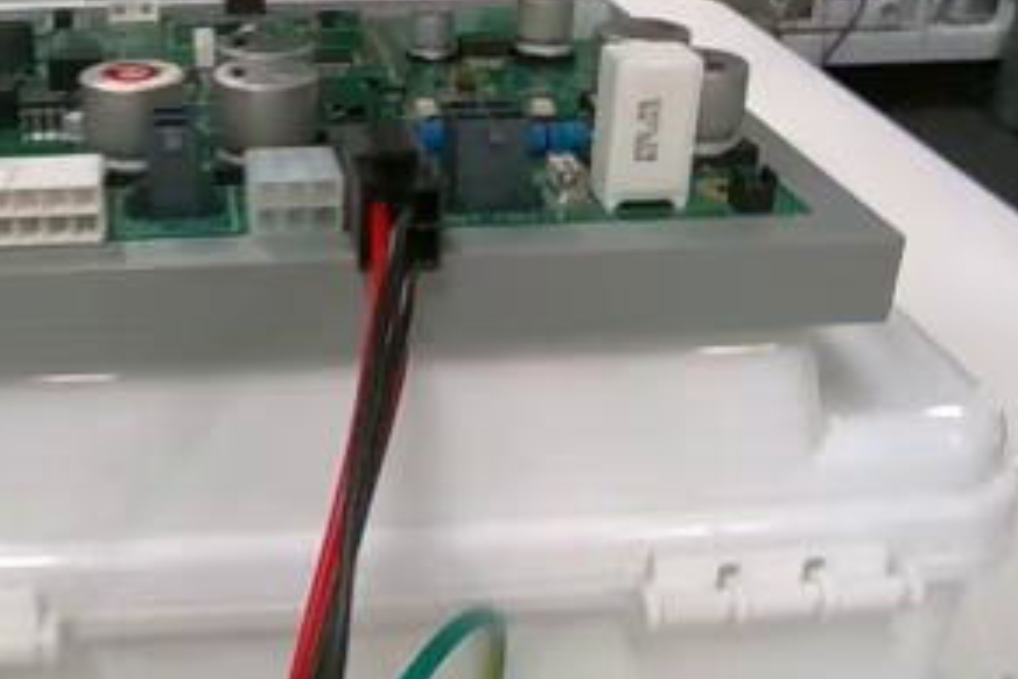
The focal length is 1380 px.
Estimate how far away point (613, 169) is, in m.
0.23
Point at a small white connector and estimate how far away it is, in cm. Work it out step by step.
Position in the image: (295, 194)
Edge pixels: (246, 190), (344, 190)
Apparent size = 344 − 246 = 98 px
Physical size ≈ 1.6 cm
Distance from the camera = focal length × physical size / apparent size = 1380 × 1.6 / 98 = 22.5 cm
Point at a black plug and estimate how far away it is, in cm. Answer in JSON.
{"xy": [404, 194], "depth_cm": 21.2}
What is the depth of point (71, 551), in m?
0.23
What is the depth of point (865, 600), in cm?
23.6
